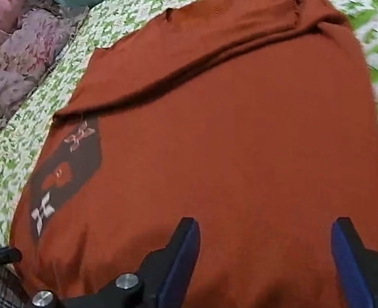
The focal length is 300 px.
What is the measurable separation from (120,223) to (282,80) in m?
0.178

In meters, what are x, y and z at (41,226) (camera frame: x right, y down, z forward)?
(-0.192, 0.088, 0.343)

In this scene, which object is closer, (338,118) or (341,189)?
(341,189)

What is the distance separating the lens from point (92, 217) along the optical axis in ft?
0.909

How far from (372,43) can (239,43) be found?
0.149 meters

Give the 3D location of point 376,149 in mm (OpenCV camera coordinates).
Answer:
(105, -2, 147)

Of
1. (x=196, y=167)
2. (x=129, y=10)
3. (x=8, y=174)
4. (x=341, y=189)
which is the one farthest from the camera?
(x=129, y=10)

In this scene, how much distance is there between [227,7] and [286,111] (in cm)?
31.5

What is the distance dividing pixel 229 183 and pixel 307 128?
0.064 meters

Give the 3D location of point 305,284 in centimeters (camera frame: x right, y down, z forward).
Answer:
(5.4, 6.4, 12.9)

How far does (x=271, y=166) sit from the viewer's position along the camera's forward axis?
185 millimetres

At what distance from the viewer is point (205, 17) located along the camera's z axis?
47.4cm

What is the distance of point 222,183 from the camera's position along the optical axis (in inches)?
7.92

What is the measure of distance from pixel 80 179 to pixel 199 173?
19.2 cm

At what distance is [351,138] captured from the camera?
6.36 inches

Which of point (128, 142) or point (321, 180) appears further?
point (128, 142)

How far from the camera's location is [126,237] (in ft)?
0.733

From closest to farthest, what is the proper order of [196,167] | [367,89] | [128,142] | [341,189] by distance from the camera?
[341,189] < [367,89] < [196,167] < [128,142]

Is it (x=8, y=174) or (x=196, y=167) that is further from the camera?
(x=8, y=174)

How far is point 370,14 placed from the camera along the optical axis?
0.227 metres

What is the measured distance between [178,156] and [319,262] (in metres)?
0.150

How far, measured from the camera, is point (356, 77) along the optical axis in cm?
19.0

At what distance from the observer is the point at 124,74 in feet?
1.487
